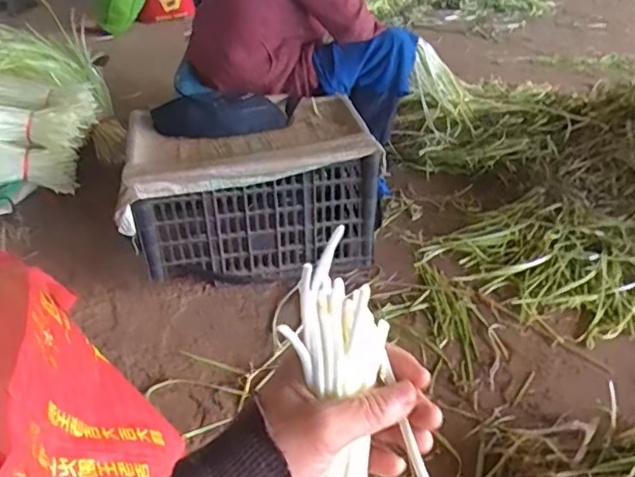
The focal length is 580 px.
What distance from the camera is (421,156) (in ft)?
5.702

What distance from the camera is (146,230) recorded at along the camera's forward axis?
45.66 inches

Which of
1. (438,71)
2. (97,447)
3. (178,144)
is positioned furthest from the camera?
(438,71)

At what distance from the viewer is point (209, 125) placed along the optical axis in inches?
48.89

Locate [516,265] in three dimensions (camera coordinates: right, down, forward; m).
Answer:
(0.453, 0.061, 1.328)

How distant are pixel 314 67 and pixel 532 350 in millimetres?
861

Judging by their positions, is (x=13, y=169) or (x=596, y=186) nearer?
(x=13, y=169)

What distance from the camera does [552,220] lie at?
1.367 m

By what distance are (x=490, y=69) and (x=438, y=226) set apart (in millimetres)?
1264

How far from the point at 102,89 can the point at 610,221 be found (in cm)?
129.7

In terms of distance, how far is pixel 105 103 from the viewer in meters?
1.592

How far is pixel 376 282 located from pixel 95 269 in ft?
2.049

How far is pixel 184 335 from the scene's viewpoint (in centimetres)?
113.7

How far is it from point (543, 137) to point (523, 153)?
0.294ft

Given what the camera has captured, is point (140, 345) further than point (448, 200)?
No

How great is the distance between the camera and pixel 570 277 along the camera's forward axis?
4.194ft

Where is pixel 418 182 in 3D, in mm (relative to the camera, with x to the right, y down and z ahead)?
(301, -165, 1730)

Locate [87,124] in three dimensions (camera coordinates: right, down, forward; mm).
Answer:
(-553, -273, 1401)

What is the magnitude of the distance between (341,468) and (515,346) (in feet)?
2.945

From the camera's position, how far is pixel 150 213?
1137mm

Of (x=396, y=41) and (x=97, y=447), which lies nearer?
(x=97, y=447)

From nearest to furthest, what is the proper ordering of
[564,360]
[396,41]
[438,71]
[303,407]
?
[303,407] < [564,360] < [396,41] < [438,71]

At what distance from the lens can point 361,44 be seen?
146.9 centimetres
